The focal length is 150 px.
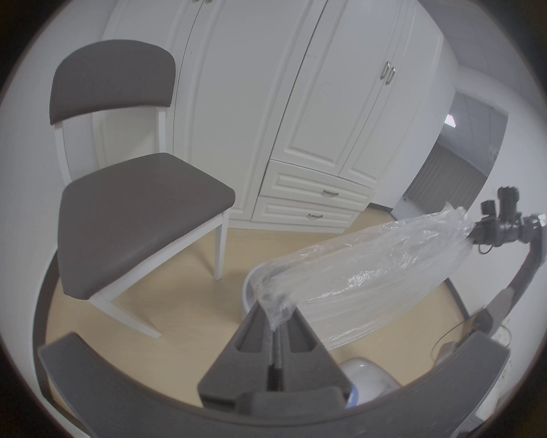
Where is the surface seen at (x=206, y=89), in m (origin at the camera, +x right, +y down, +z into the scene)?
(-0.228, -0.443, 0.372)

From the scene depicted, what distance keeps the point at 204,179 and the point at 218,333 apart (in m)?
0.525

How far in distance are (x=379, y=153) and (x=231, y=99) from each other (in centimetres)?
81.6

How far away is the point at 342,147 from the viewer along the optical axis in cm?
63.9

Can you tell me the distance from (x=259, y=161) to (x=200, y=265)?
0.536m

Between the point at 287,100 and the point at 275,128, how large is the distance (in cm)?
11.8

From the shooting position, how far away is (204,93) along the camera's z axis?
0.381 metres

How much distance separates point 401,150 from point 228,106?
1.018 metres

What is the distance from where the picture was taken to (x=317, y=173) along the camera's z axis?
70.6cm

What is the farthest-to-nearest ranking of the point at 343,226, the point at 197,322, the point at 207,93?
the point at 343,226 > the point at 197,322 > the point at 207,93

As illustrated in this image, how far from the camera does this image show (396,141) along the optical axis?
658mm

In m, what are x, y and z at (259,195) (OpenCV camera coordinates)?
(-0.068, -0.122, 0.729)

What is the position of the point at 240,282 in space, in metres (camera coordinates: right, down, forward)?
(-0.149, 0.280, 0.623)

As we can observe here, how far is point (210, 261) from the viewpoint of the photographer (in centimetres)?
65.2

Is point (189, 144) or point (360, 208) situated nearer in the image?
point (189, 144)

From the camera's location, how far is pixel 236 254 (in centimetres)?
73.2

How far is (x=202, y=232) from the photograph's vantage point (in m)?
0.324

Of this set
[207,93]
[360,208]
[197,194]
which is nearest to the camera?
[197,194]

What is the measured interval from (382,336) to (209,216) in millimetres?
999

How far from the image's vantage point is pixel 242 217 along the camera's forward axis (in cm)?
80.5

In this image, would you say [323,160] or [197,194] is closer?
[197,194]

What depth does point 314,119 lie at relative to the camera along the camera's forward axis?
1.725 feet

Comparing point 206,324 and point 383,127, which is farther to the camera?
point 383,127
